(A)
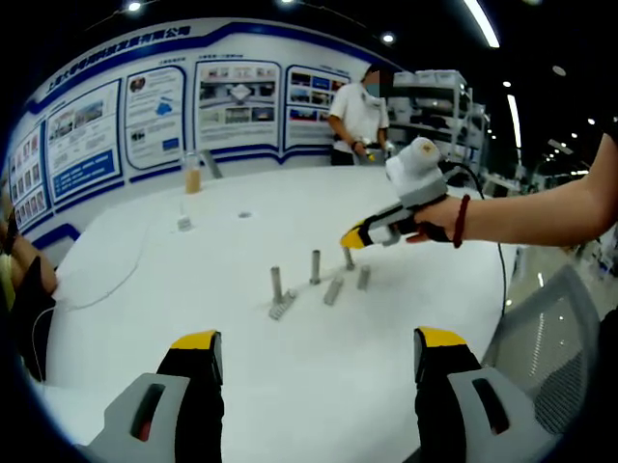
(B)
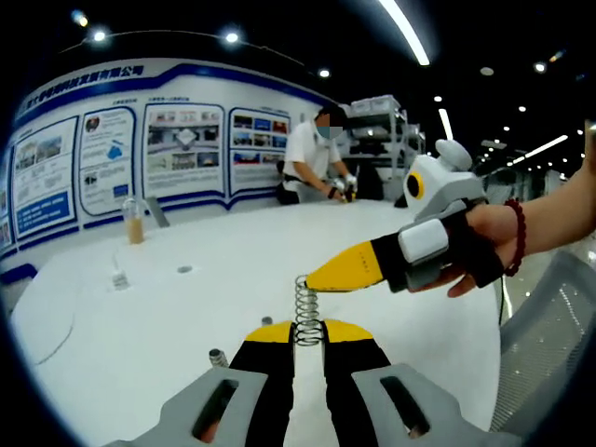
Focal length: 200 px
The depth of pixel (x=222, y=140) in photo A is 72.1 in.
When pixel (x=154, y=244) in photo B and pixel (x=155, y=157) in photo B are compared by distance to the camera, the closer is pixel (x=154, y=244) in photo B.
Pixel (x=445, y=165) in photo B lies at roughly 5.7 in from the camera.
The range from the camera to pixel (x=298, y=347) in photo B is 8.5 in.
